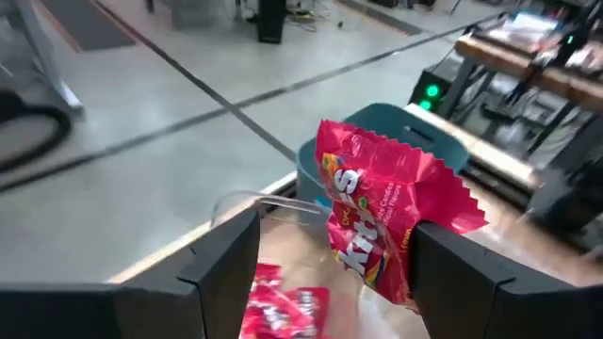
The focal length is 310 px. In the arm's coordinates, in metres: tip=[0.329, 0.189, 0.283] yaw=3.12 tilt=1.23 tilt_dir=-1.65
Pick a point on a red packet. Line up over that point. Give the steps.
Red packet: at (382, 218)
Spot straight below the gripper: (331, 225)
Gap right in the image ≈ 0.011 m
Gap up in the image ≈ -0.011 m, after correcting for the viewing angle (in raw pixels, the point is above the landing spot)
Image right, in the arm's axes = (cos(yaw), sin(yaw)) = (cos(3.12), sin(3.12)) = (-1.000, 0.022)
Image up, in the arm's axes = (-sin(yaw), cos(yaw)) = (-0.022, -1.000)
Move = gap right × image right + gap up × image up = 0.011 × (-1.000, 0.022) + (-0.011) × (-0.022, -1.000) = (-0.011, 0.011) m
New position = tip + move = (0.329, 0.189) + (-0.011, 0.011) = (0.318, 0.200) m
Length of the move = √((-0.011)² + 0.011²) = 0.016 m
Lined up to begin with (within 0.02 m)? 0.016 < 0.02, so yes
